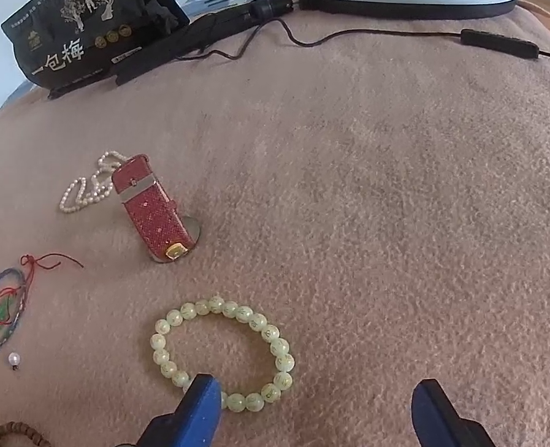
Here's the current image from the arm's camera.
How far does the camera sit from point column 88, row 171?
Around 11.5 in.

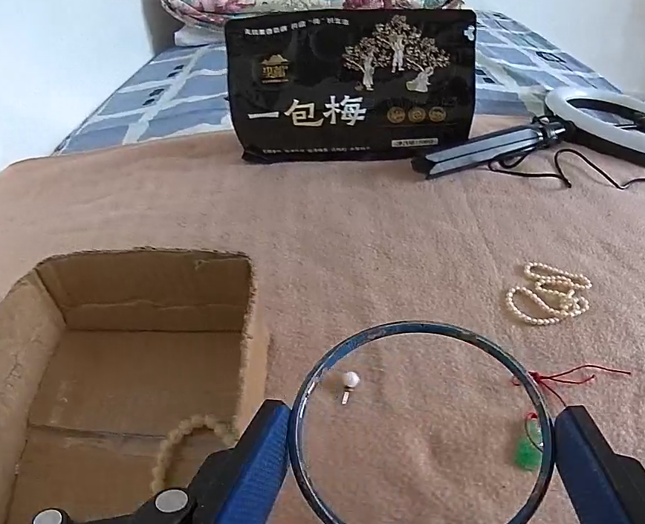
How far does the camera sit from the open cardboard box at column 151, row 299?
Around 10.9 in.

